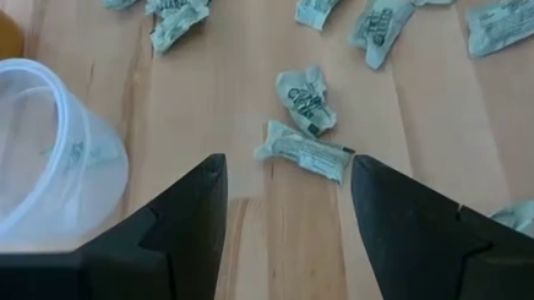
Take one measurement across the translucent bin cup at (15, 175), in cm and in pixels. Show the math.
True size: about 10.3 cm
Edges: (15, 59), (15, 243)
Apparent size = 243 - 59 = 184 px
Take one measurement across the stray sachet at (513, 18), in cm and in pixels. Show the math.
True size: about 2.5 cm
Edges: (508, 0), (519, 40)
Apparent size = sqrt((519 - 508)^2 + (40 - 0)^2) = 41 px
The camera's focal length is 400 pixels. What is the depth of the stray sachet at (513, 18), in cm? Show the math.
Distance from the camera = focal length * true size / apparent size = 400 * 2.5 / 41 = 24.4 cm
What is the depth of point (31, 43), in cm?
36.1
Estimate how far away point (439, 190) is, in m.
0.217
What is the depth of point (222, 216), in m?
0.096
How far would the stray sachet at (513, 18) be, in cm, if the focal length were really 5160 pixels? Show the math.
Distance from the camera = focal length * true size / apparent size = 5160 * 2.5 / 41 = 314.6 cm
